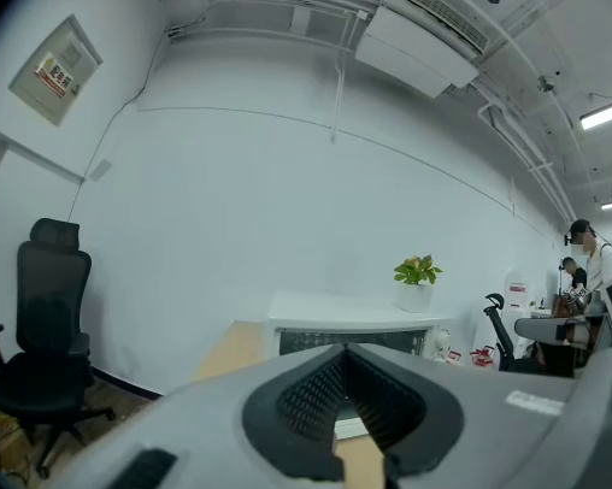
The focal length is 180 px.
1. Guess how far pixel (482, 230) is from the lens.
135.6 cm
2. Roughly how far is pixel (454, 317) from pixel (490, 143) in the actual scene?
243.9 cm
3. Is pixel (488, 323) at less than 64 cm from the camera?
No
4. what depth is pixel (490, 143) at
155.9 cm
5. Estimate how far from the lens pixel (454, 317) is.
121.2 cm
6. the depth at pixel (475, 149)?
147.8 cm
